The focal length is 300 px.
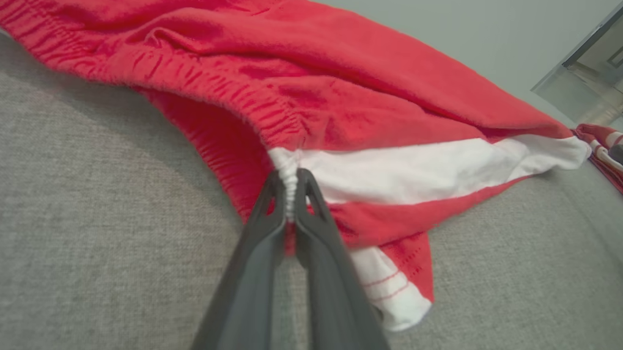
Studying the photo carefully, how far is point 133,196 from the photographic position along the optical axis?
10.3 centimetres

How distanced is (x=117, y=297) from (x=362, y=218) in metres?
0.087

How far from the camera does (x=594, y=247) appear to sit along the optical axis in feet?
0.746

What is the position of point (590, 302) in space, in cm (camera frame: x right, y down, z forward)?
(16.2, 7.4, 18.5)

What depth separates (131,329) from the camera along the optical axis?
0.266 ft

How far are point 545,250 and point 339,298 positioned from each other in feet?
0.622

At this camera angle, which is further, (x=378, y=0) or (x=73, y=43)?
(x=378, y=0)

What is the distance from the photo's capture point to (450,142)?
172 millimetres

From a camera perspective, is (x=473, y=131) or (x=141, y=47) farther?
(x=473, y=131)

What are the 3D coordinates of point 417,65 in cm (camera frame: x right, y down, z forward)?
(6.8, -7.1, 19.5)

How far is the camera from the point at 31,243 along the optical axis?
0.081 m

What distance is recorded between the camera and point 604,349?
167mm

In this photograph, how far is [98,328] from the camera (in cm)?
7.8

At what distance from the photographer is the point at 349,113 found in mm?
133

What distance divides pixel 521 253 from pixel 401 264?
10.0 cm

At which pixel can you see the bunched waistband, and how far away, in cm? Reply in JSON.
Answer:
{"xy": [289, 174], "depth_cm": 9.8}

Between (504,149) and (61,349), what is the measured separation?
24.5 cm

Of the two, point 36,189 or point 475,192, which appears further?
point 475,192
